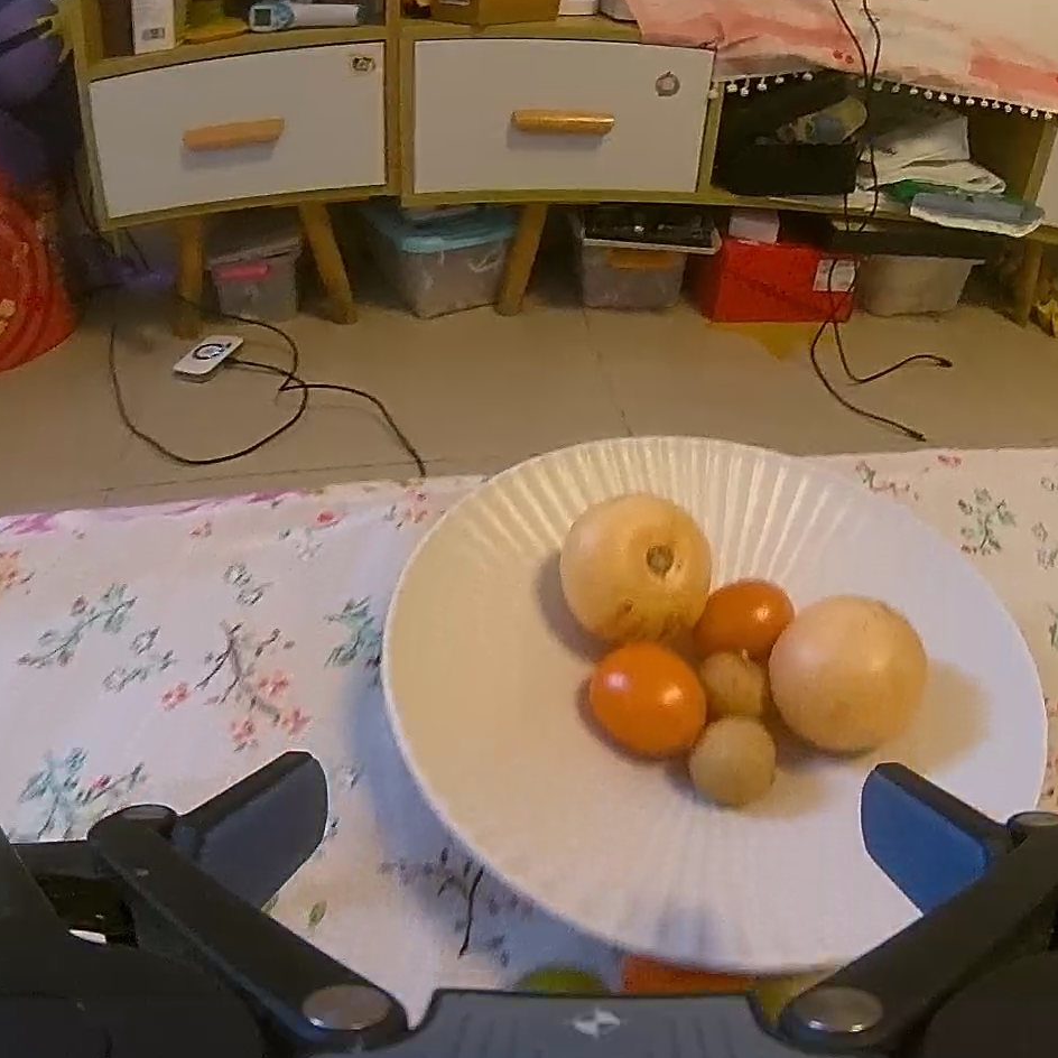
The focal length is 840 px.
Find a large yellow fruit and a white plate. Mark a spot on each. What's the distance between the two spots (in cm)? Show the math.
Large yellow fruit: pixel (634, 567), depth ~ 25.9 cm
White plate: pixel (592, 831), depth ~ 21.8 cm
Difference across the image ~ 7.2 cm
Depth difference = 25.9 - 21.8 = 4.1 cm
Total distance = sqrt(difference across the image**2 + depth difference**2) = sqrt(7.2**2 + 4.1**2) = 8.3 cm
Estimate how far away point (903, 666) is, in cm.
24.2
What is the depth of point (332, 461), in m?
0.856
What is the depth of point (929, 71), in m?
0.903
